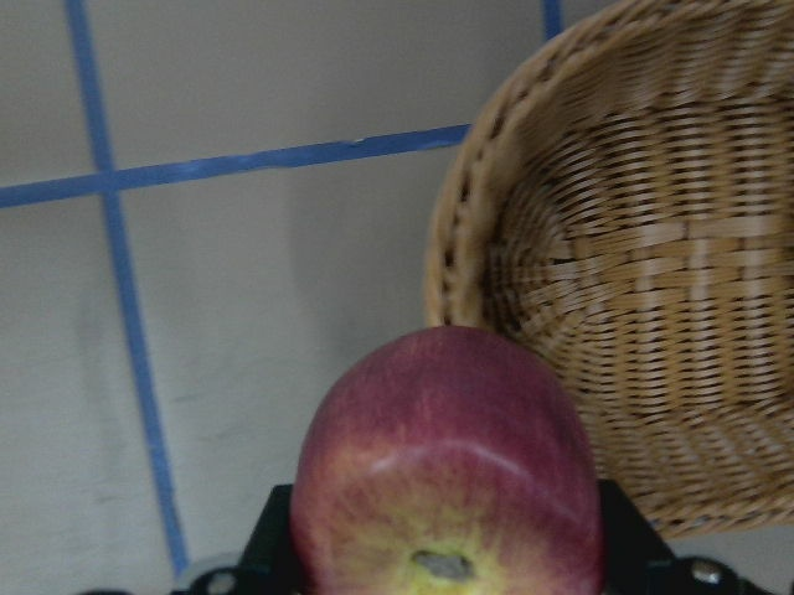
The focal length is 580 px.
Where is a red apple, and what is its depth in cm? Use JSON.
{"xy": [444, 480], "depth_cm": 11.3}
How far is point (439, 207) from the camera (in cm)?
23.8
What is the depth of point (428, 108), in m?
0.297
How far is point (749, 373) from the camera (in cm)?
31.4
